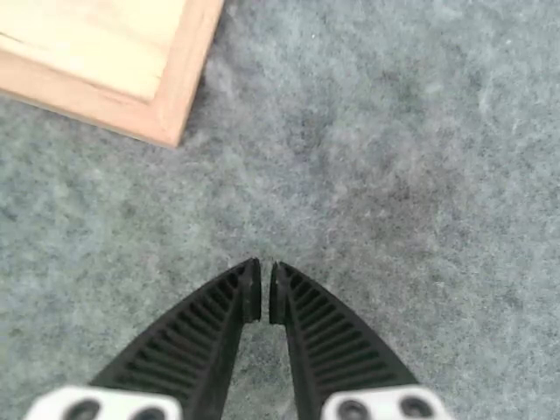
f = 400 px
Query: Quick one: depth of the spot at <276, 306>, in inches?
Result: It's about 4.6in away.
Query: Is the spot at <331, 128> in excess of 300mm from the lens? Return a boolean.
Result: False
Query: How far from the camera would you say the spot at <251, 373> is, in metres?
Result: About 0.135m from the camera.
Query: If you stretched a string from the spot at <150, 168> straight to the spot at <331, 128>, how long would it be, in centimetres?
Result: Just about 6.5cm.
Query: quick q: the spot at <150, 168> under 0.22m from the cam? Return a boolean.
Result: True
